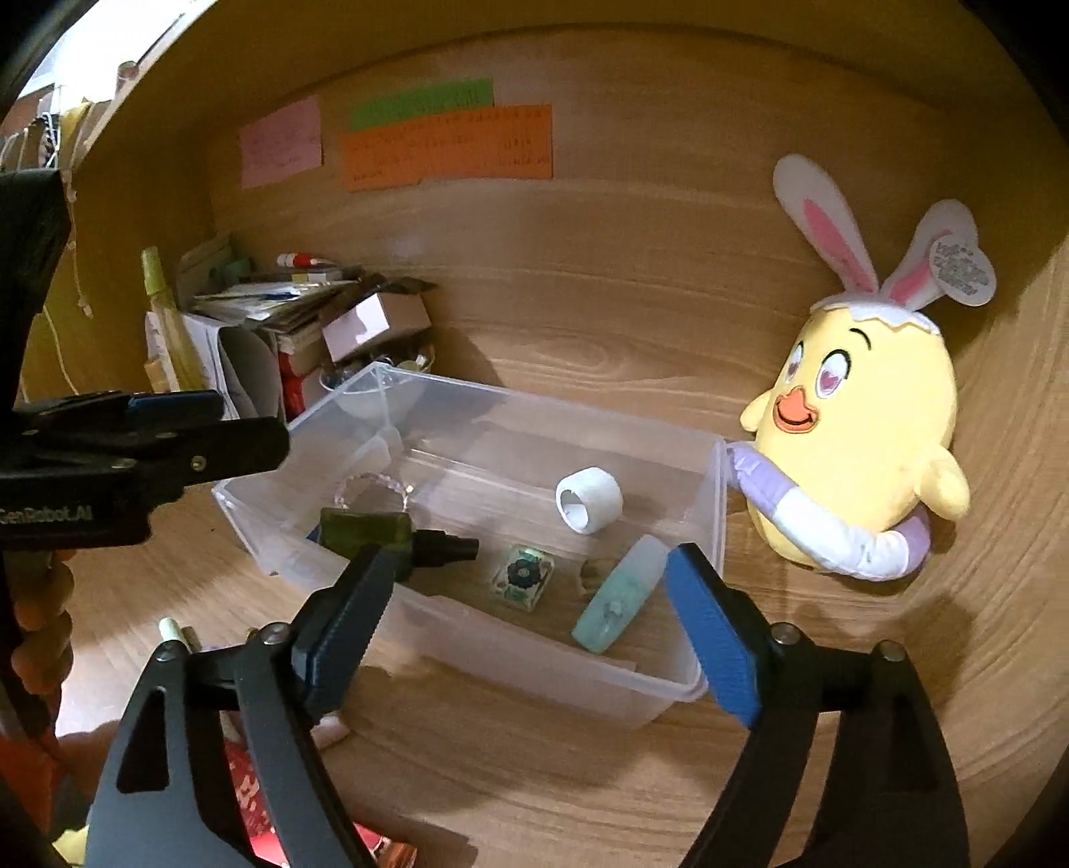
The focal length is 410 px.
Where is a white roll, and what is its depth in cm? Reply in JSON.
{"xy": [588, 495], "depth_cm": 24.4}
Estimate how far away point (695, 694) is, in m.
0.114
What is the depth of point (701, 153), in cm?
22.4
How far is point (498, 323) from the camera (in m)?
0.361
